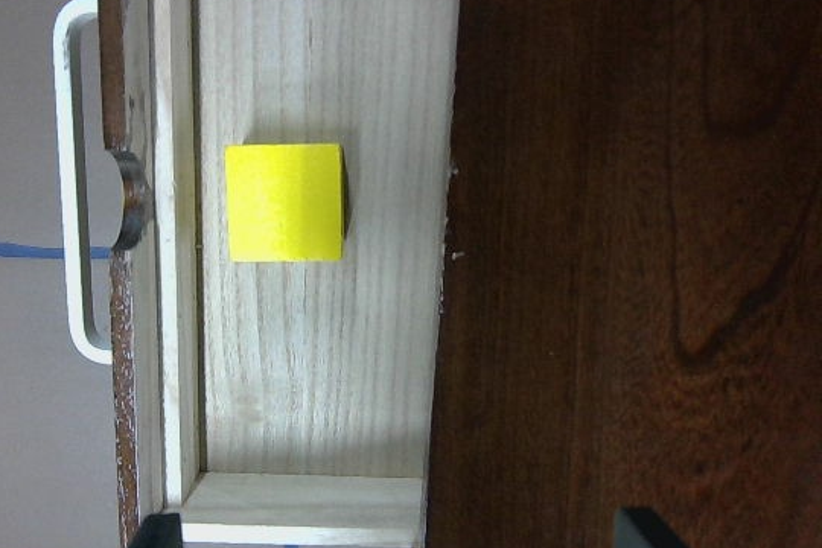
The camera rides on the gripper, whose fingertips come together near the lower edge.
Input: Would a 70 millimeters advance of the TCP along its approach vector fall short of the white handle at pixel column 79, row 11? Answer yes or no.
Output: yes
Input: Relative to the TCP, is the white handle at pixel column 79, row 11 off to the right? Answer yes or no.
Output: no
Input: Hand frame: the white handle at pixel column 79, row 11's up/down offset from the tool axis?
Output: up by 151 millimeters
